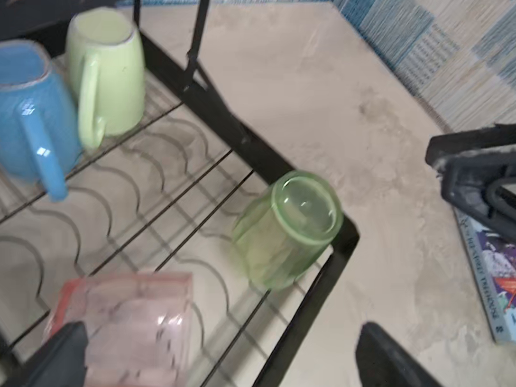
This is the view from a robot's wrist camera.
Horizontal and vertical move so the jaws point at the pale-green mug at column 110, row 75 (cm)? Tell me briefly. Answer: Move 10.5 cm to the left and 1.9 cm up.
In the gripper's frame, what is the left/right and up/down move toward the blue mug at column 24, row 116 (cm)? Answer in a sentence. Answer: 14.9 cm to the left and 0.7 cm up should do it.
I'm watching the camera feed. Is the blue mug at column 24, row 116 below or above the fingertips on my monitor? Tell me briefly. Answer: In the 2D image, the blue mug at column 24, row 116 is above the fingertips.
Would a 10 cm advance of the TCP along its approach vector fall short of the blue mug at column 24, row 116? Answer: yes
